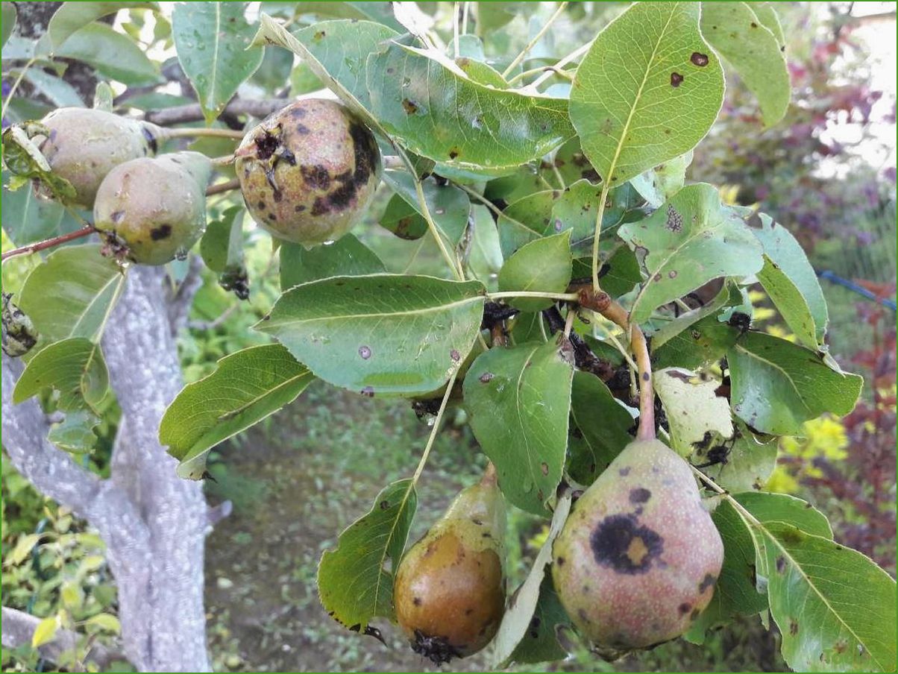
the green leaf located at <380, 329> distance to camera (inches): 13.7
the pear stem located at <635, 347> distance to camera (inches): 14.0
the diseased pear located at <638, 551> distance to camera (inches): 12.2
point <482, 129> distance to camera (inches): 13.7
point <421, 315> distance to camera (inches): 13.9
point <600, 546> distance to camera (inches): 12.3
